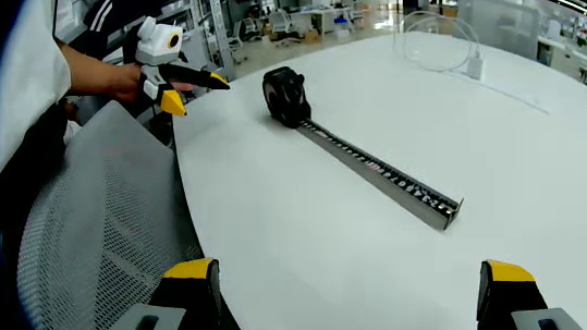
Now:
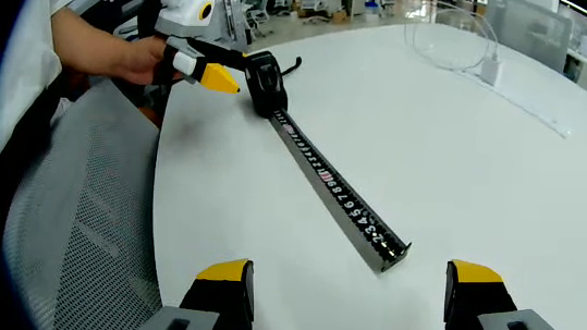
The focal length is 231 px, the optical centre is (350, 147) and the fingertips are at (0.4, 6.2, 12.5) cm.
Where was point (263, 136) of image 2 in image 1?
[295, 144]
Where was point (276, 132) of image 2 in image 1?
[308, 139]
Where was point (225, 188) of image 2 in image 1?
[269, 194]
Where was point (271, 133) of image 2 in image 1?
[303, 141]
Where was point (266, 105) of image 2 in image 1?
[292, 116]
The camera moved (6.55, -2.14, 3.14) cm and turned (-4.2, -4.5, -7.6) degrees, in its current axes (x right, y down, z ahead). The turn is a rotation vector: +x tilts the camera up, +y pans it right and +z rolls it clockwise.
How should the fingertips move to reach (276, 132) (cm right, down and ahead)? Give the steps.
In image 1: (308, 139)
Lens distortion: small
Corrected for the turn = (308, 139) rotated by (4.2, 4.5, 7.6) degrees = (329, 118)
Parallax in x = 329 − 276 = 53 px
Pixels from centre = 329 − 350 = -21 px
Depth = (focal length × move right − pixels from centre × move ahead) ÷ parallax = (231 × 6.55 − (-21) × 3.14) ÷ 53 = (1513.05 − (-65.94)) ÷ 53 = 1578.99 ÷ 53 = 29.8 cm
Right of the camera ≈ -9.9 cm
Down from the camera ≈ -2.1 cm
From the fingertips = (right, down, depth) − fingertips = (-9.9, -2.1, 29.8) − (0.4, 6.2, 12.5) = (-10.3, -8.3, 17.3) cm
Would the fingertips close on that exact spot? no
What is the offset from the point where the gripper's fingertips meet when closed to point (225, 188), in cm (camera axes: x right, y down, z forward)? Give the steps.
In image 1: (269, 194)
Lens distortion: too large to triangulate
Depth ≈ 21.1 cm
Right of the camera ≈ -12.8 cm
Down from the camera ≈ 4.2 cm
From the fingertips = (right, down, depth) − fingertips = (-12.8, 4.2, 21.1) − (0.4, 6.2, 12.5) = (-13.2, -2.0, 8.6) cm
Would the fingertips close on that exact spot? no
